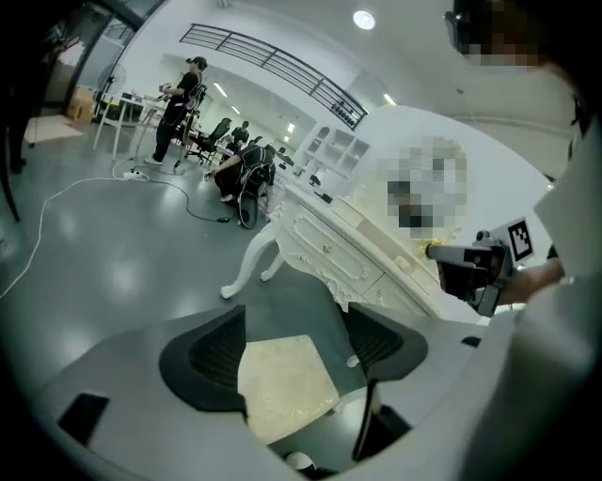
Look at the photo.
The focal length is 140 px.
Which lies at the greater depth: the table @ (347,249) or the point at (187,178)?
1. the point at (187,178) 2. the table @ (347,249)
1.

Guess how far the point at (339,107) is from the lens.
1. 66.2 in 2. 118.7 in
2.

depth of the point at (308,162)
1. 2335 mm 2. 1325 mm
1.

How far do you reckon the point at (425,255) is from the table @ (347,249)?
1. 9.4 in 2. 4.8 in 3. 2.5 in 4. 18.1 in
4.

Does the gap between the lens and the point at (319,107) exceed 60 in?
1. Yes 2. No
1.

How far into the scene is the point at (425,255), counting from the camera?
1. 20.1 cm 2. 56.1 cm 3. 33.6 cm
2.

